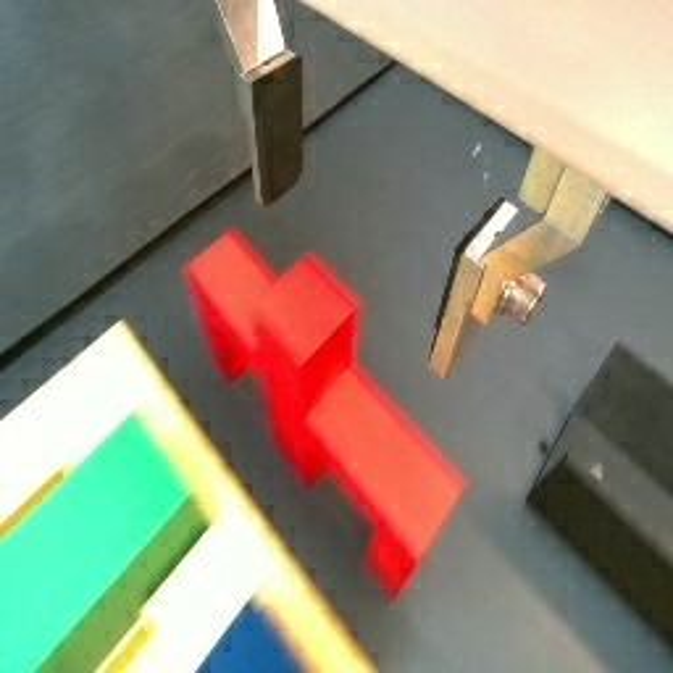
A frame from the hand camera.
Which is farther out, point (x=382, y=195) or point (x=419, y=414)?
Answer:
point (x=382, y=195)
Estimate the distance from the camera to point (x=411, y=485).
Answer:
It's about 16.7cm away.
How far back is point (x=642, y=619) relative to point (x=258, y=329), as seen by the camera?
Answer:
It's 3.4cm deeper.
Say the depth of point (x=285, y=216).
Answer:
Depth: 32.9cm.
what's the real distance point (x=382, y=195) to point (x=285, y=216)
Answer:
My estimate is 8.3cm.
Checking: how far is point (x=603, y=529) from my camera right now?
Answer:
About 19.6cm.
